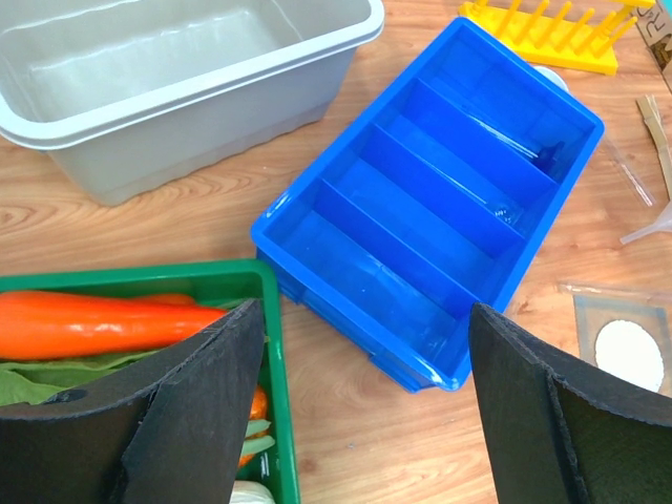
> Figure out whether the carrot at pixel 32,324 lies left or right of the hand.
Left.
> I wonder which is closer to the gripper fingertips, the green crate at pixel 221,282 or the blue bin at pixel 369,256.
The green crate.
